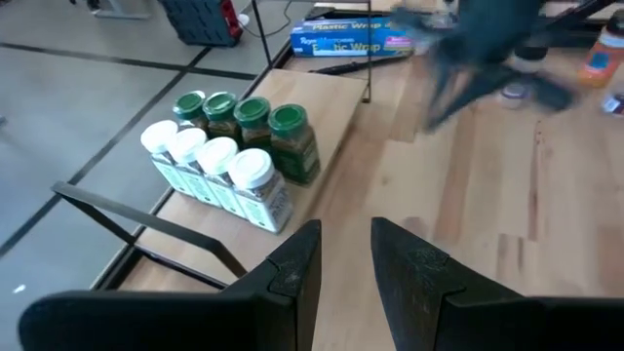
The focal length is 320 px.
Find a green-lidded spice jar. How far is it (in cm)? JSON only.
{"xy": [189, 102], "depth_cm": 40.5}
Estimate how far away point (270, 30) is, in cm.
252.1
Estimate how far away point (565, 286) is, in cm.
34.7
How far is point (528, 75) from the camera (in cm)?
27.6
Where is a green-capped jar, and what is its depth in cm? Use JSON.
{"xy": [219, 103], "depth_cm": 39.2}
